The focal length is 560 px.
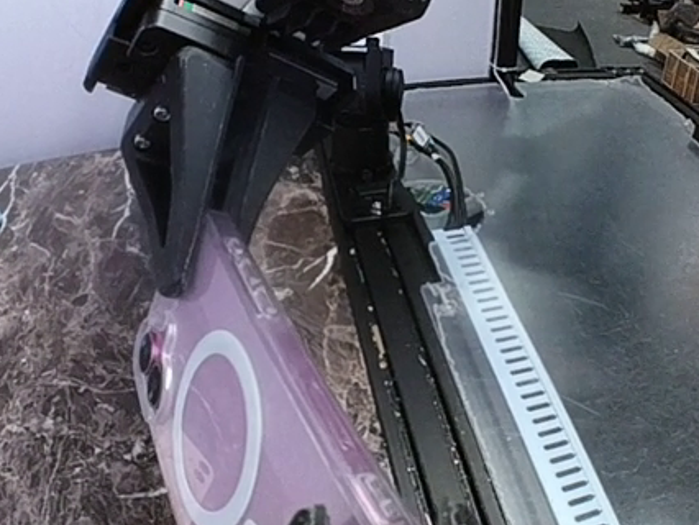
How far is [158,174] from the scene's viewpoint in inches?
8.01

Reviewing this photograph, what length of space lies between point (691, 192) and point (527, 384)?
13.93 inches

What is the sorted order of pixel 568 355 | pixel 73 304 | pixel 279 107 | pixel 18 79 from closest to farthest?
1. pixel 279 107
2. pixel 568 355
3. pixel 73 304
4. pixel 18 79

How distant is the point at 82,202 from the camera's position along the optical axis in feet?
1.940

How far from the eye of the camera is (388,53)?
0.498 meters

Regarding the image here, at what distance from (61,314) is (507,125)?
0.553 meters

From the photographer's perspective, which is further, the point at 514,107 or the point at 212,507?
the point at 514,107

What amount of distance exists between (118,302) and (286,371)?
393 mm

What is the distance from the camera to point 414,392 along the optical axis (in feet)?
1.276

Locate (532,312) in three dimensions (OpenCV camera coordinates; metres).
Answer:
(0.147, 0.041, 0.439)

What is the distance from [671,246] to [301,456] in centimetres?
50.1

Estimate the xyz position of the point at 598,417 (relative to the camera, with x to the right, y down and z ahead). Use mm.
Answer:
(173, 110, 359)

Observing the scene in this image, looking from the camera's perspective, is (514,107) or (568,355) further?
(514,107)

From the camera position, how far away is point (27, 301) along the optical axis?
47.1 cm

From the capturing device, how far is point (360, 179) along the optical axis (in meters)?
0.574

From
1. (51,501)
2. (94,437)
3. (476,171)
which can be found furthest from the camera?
(476,171)

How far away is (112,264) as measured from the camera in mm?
508

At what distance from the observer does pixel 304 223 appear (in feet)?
1.781

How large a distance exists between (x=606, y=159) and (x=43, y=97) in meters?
0.755

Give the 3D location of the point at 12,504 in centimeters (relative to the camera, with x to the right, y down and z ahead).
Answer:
(-23.3, 16.9, 31.8)

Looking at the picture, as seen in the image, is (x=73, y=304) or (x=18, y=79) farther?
(x=18, y=79)

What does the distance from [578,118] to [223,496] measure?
699mm

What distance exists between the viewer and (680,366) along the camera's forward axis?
1.256 ft
